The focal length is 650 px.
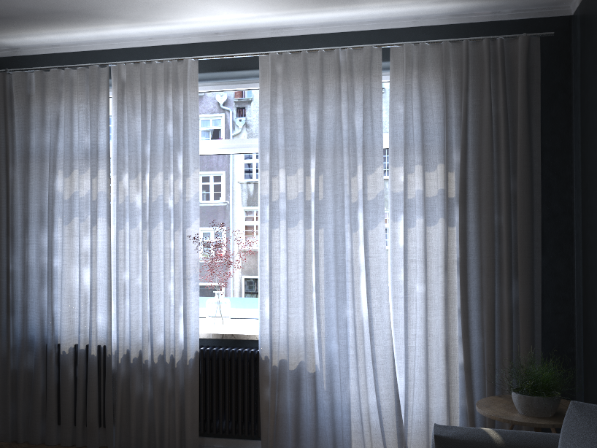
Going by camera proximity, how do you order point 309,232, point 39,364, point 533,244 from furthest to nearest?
point 39,364, point 309,232, point 533,244

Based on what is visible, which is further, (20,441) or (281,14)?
(20,441)

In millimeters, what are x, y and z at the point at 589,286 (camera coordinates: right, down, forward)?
(1704, 366, 3799)

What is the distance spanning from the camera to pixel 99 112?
186 inches

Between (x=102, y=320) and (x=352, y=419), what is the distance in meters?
1.93

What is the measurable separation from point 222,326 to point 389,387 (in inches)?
49.7

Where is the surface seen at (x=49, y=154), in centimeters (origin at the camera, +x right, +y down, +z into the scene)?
(-183, -51, 476)

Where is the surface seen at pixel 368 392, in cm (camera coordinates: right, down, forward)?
(46, 110, 423)

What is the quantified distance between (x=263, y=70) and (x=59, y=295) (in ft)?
7.28

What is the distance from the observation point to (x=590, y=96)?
373 cm

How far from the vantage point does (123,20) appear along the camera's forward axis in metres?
4.41

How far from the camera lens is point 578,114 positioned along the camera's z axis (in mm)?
4060

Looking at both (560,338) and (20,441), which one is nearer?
(560,338)

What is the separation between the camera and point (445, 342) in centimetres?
415

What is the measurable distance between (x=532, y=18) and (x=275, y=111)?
179 centimetres

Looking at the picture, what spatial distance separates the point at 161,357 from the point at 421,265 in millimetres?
1922

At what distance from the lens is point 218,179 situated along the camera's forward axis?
4908 mm

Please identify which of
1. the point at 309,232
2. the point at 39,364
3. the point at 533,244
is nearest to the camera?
the point at 533,244

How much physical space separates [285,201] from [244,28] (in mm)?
1282

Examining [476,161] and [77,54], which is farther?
[77,54]

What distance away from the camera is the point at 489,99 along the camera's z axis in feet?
13.4

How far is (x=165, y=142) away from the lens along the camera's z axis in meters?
4.53

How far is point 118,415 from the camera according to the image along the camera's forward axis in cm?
457
